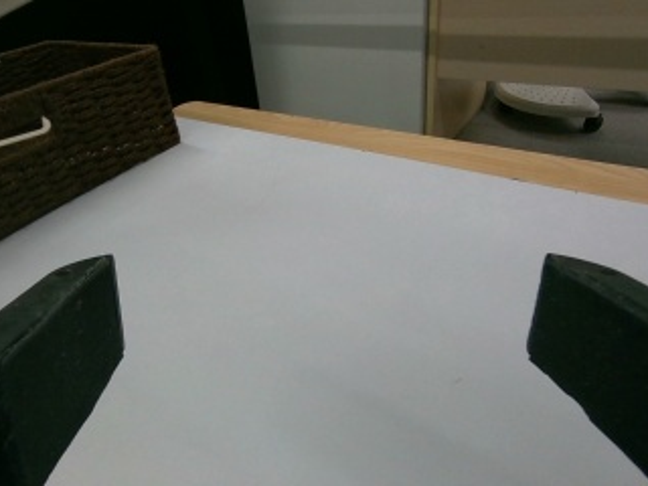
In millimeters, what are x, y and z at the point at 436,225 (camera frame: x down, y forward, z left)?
(-14, 359, -88)

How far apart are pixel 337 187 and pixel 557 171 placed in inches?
8.34

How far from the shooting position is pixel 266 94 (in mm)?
1848

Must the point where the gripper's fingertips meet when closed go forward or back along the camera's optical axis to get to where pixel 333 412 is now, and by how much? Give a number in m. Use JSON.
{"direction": "forward", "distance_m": 0.126}

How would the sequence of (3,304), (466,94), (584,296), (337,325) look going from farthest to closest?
(466,94) > (3,304) > (337,325) > (584,296)

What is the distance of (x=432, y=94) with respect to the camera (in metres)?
1.500

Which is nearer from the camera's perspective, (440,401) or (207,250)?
(440,401)

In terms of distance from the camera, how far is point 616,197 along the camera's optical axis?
0.397 m

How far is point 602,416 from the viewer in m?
0.081

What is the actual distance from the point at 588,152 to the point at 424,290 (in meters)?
1.581

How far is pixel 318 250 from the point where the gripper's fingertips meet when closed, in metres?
0.238

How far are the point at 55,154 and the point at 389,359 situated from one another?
0.386 meters

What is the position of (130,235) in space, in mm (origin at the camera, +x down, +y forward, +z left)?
(-7, 393, 179)

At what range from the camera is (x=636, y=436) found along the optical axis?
2.89 inches

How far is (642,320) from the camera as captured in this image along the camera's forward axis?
0.071m

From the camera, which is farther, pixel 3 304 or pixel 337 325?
pixel 3 304

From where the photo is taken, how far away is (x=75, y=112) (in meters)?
0.431

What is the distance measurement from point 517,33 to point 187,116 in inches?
41.73

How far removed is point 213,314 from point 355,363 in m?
0.106

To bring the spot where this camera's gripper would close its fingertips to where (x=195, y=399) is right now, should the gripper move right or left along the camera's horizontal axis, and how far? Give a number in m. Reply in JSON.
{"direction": "left", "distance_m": 0.074}

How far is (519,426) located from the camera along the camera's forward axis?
0.736ft

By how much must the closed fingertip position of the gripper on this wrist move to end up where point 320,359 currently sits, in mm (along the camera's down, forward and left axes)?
(64, 154, 1)

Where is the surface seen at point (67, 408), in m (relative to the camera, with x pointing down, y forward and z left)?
(0.028, 0.070, 0.043)

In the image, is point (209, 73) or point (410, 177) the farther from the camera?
point (209, 73)

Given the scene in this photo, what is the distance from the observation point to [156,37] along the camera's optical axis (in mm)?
1334

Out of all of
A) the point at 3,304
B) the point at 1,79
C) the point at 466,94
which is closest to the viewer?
the point at 3,304

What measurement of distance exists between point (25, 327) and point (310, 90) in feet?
5.803
